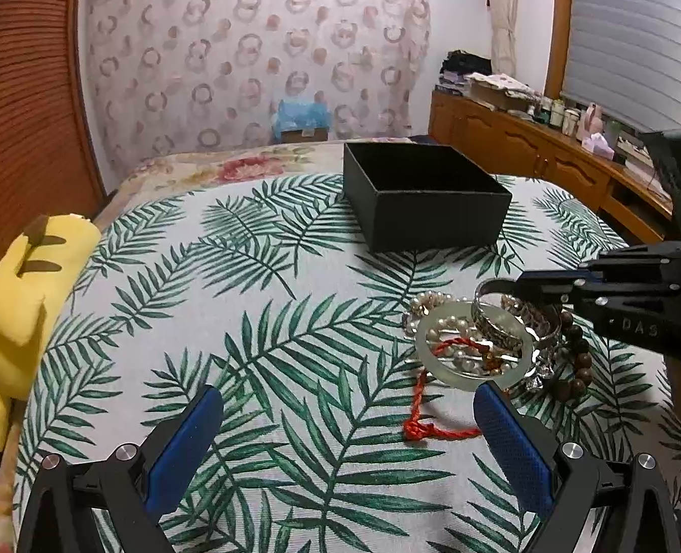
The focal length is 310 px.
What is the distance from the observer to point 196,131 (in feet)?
5.772

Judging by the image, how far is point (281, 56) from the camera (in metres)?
1.623

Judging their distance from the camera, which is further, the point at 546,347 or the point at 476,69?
the point at 476,69

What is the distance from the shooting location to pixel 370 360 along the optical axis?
7.02 inches

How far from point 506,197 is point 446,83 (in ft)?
7.249

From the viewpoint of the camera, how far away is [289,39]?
5.092 ft

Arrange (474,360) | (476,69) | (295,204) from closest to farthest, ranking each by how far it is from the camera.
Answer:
(474,360) < (295,204) < (476,69)

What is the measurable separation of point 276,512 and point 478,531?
9.7 cm

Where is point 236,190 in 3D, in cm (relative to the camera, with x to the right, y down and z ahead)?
(-12.3, -10.2, 34.3)

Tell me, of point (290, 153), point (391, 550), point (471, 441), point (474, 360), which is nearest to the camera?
point (391, 550)

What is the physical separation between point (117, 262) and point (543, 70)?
2295 mm

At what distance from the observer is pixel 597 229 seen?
32.8cm

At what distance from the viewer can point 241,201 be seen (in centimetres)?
32.7

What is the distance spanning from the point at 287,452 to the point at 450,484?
0.273 ft

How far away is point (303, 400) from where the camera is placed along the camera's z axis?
158mm

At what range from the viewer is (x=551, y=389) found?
0.507 feet

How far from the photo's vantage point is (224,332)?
7.53 inches

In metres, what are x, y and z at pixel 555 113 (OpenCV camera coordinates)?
(1.243, -0.992, 1.313)

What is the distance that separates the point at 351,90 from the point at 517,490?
2253mm

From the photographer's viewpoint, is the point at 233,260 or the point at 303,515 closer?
the point at 303,515

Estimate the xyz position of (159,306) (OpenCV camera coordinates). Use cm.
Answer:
(-13.8, 2.0, 20.7)

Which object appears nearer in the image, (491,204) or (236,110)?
(491,204)

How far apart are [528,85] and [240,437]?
2350mm
